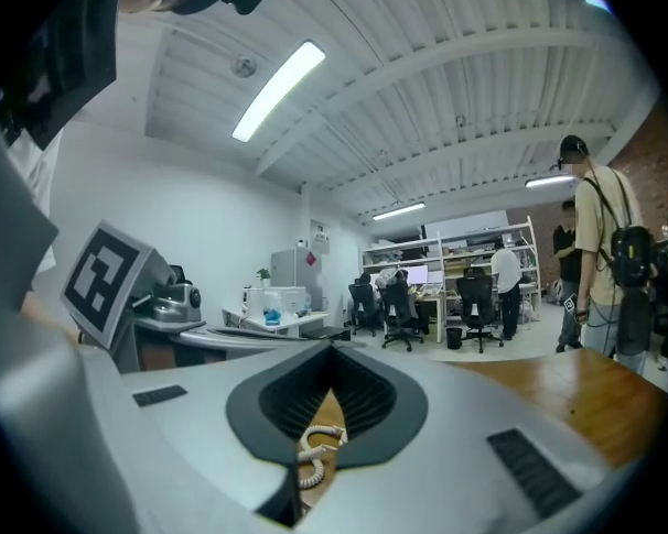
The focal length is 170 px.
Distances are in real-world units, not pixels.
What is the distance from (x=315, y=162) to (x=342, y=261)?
80.05 inches

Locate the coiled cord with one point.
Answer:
(315, 451)

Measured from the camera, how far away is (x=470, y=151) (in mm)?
1605

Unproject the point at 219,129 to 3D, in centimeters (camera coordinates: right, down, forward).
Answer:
(-138.6, -165.7, 138.9)

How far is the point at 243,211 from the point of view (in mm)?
2041

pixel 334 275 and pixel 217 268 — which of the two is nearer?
pixel 217 268

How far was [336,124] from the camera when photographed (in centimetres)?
160.1

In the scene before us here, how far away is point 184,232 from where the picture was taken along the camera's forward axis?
58.07 inches

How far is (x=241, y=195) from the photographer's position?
2035 millimetres

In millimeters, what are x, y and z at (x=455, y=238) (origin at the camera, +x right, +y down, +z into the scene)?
(2545, -575, 2987)

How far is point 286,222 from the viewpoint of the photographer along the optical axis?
2.587 metres

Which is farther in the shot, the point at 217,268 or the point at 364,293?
the point at 364,293

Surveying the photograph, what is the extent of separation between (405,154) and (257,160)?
2238 millimetres

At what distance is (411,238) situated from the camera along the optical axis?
5.262m

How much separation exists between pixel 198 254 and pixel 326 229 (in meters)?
2.111

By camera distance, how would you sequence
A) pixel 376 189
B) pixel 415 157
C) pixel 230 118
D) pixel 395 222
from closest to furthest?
pixel 230 118, pixel 415 157, pixel 376 189, pixel 395 222

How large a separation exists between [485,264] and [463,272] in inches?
45.86

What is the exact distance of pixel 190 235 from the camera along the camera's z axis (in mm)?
1525
